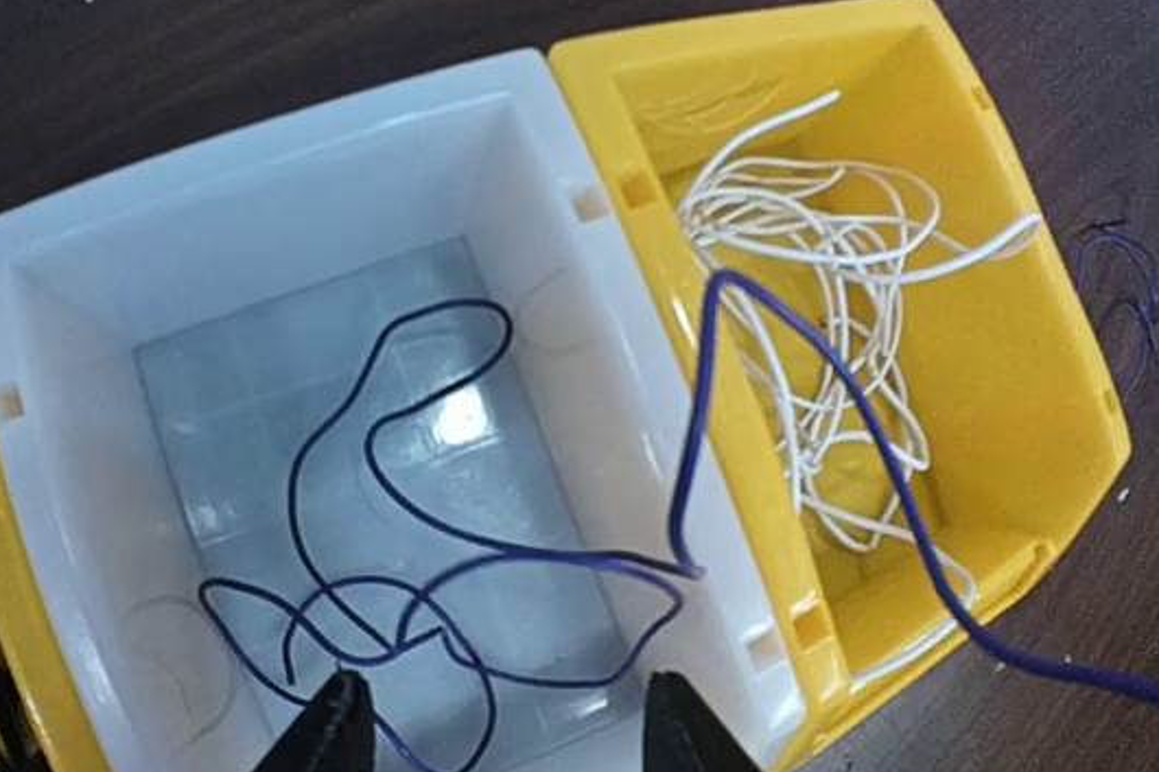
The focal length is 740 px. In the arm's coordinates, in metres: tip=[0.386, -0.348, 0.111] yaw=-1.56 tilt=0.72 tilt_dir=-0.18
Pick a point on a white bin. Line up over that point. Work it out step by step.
White bin: at (66, 348)
Spot straight below the gripper: (449, 624)
Offset right in the picture ≈ -0.085 m
Offset up in the picture ≈ 0.057 m
Picture right, in the arm's axes = (cos(yaw), sin(yaw)) = (cos(-1.56), sin(-1.56)) = (0.011, -1.000)
Picture up, in the arm's axes = (-sin(yaw), cos(yaw)) = (1.000, 0.011)
Move = offset right · picture right + offset up · picture up = -0.085 · (0.011, -1.000) + 0.057 · (1.000, 0.011) = (0.056, 0.086) m
New position = tip + move = (0.386, -0.348) + (0.056, 0.086) = (0.442, -0.262) m
Distance to move = √(0.056² + 0.086²) = 0.103 m
Lined up to begin with (within 0.02 m)? 0.103 ≥ 0.02, so no
